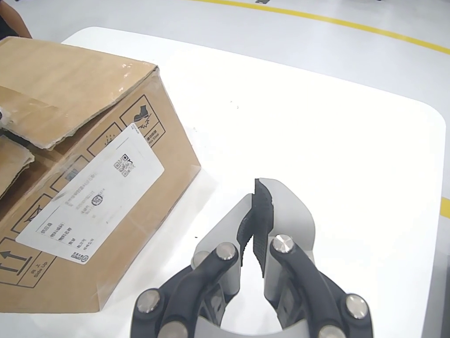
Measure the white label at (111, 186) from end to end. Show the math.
Real span ≈ 12.7 cm
Endpoints: (48, 252), (149, 147)
Span in the image = sqrt((149 - 48)^2 + (252 - 147)^2) = 146 px
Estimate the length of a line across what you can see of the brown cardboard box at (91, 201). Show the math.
Real span ≈ 28.7 cm
Endpoints: (91, 50), (91, 311)
Span in the image = 311 - 50 = 261 px
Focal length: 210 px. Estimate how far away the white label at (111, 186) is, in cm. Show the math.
Distance = focal length * real span / span in the image = 210 * 12.7 / 146 = 18.3 cm
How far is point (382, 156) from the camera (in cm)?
32.6
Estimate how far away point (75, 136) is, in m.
0.159
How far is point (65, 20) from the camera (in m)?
2.019
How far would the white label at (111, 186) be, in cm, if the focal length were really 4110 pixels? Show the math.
Distance = focal length * real span / span in the image = 4110 * 12.7 / 146 = 357.5 cm
